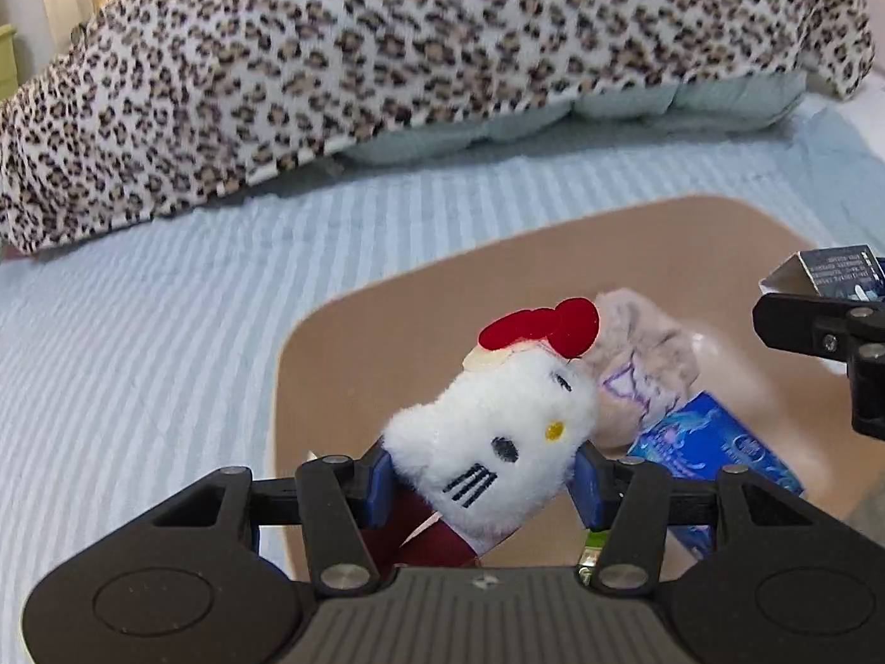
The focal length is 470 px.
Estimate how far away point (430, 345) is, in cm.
26.6
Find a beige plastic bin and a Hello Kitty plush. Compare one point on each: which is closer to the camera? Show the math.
Beige plastic bin: at (381, 350), depth ≈ 25.4 cm
Hello Kitty plush: at (486, 453), depth ≈ 12.1 cm
Compare the depths: 12.1 < 25.4
Closer to the camera: Hello Kitty plush
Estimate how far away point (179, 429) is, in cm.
28.9
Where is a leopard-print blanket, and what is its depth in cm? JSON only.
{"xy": [306, 35], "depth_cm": 39.7}
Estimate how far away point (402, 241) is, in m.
0.434
